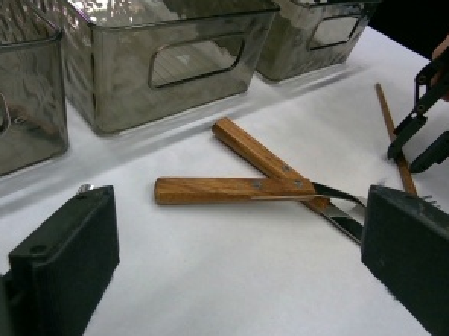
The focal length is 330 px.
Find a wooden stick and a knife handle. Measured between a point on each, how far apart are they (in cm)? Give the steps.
Wooden stick: pixel (401, 161), depth ≈ 28.5 cm
Knife handle: pixel (186, 190), depth ≈ 19.5 cm
Offset in the image plane ≈ 18.0 cm
Depth offset = 28.5 − 19.5 = 9.0 cm
Distance = √(offset in the image plane² + depth offset²) = √(18.0² + 9.0²) = 20.1 cm
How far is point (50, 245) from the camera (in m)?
0.066
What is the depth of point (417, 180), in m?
0.279
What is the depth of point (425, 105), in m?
0.252
